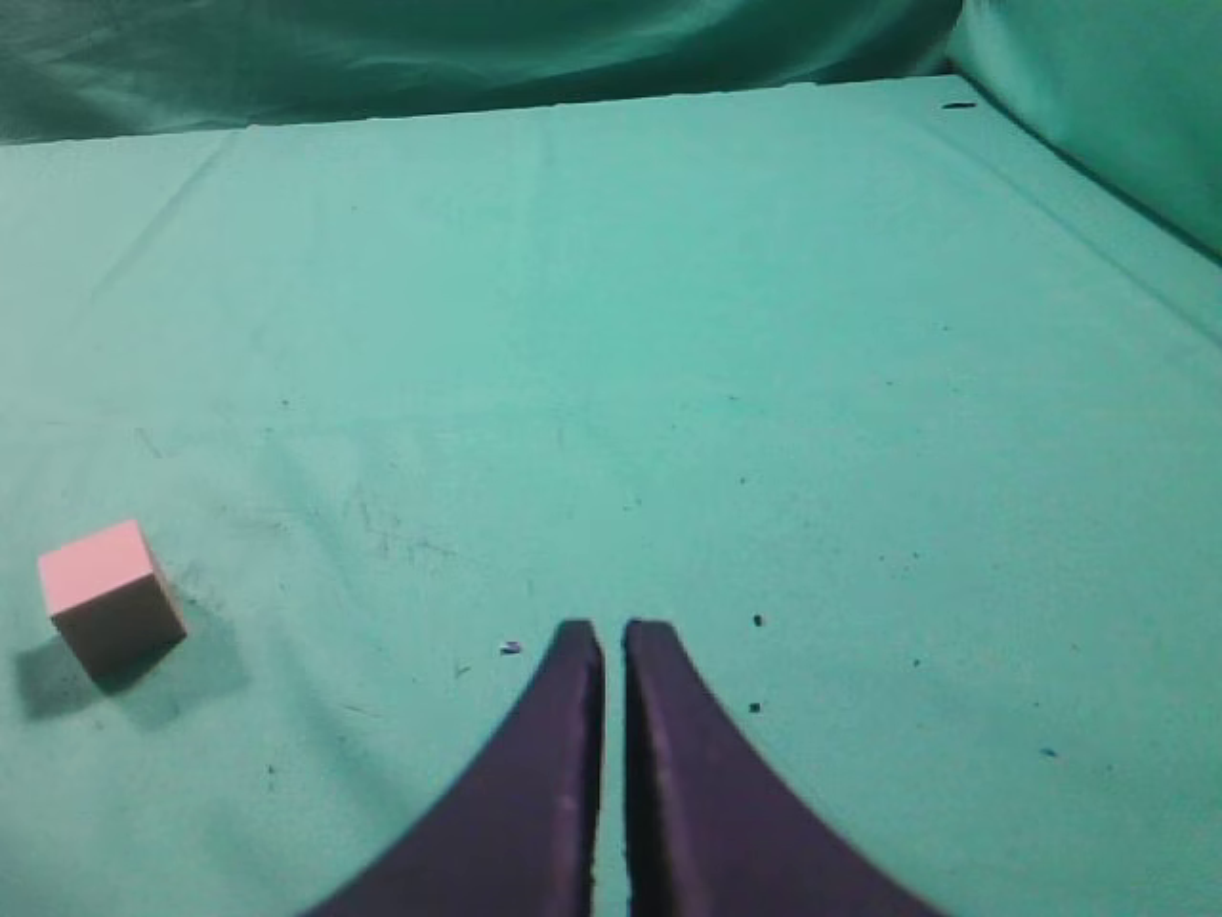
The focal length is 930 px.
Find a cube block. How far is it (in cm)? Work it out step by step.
Location: (111, 606)
Edges: (82, 541), (135, 660)
Apparent span = sqrt((135 - 82)^2 + (660 - 541)^2) = 130 px
Actual span: about 4.0 cm
Distance from the camera = focal length * actual span / apparent span = 930 * 4.0 / 130 = 28.6 cm
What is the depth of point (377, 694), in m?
0.270
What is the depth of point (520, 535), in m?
0.312
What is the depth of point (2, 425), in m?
0.387
